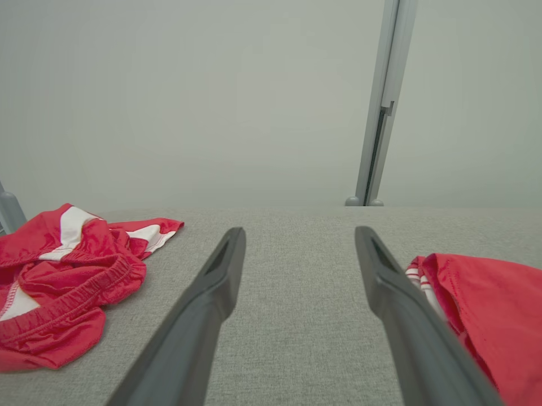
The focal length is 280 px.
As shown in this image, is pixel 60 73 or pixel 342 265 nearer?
pixel 342 265

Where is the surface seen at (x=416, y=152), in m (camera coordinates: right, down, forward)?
(0.386, -0.136, 0.699)

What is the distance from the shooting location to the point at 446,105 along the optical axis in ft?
2.10

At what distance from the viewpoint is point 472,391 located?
0.04m

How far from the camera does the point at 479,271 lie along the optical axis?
22.8 centimetres

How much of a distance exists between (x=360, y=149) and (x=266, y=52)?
1.066ft

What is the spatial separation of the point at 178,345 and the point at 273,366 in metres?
0.17

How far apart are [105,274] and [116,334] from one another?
0.05 m

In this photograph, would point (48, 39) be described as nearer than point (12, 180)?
Yes

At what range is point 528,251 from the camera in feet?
1.05

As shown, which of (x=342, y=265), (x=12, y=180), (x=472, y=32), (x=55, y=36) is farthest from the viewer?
(x=12, y=180)

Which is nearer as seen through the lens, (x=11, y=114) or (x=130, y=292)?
(x=130, y=292)

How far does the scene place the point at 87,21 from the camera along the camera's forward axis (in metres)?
0.63

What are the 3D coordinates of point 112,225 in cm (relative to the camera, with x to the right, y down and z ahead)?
(-22.0, 3.3, 41.1)

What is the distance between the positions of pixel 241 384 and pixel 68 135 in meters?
0.79

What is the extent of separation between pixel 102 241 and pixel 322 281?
0.768ft

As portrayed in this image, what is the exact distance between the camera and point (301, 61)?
25.14 inches

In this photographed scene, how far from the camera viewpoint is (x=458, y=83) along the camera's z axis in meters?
0.61

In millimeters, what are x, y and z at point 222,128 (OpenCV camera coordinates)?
(-118, -184, 719)

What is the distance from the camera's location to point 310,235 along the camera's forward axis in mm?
371

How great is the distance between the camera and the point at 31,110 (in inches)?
28.41

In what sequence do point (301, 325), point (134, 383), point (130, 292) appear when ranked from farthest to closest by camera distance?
point (130, 292) → point (301, 325) → point (134, 383)

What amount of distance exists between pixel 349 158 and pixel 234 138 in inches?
12.01
